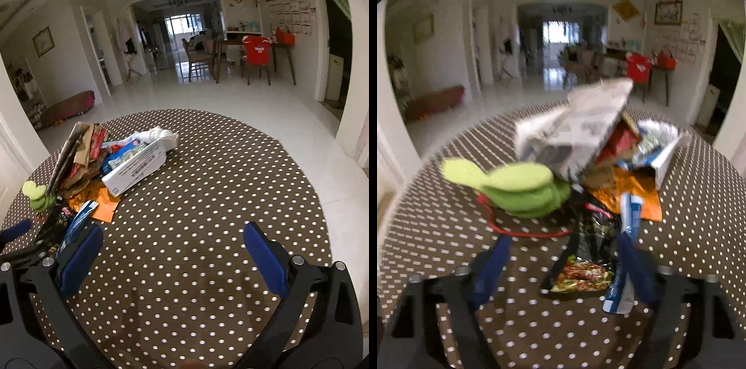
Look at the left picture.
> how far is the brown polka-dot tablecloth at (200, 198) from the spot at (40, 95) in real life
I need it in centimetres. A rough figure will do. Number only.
375
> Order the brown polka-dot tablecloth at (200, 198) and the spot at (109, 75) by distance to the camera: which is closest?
brown polka-dot tablecloth at (200, 198)
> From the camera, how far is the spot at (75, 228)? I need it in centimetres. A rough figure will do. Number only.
19
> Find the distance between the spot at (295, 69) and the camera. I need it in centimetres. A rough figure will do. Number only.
195
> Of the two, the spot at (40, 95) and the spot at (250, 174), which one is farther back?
spot at (40, 95)
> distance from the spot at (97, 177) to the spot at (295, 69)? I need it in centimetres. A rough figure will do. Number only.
319
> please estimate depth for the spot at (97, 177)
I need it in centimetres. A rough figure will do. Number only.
25
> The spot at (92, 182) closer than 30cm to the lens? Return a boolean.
true
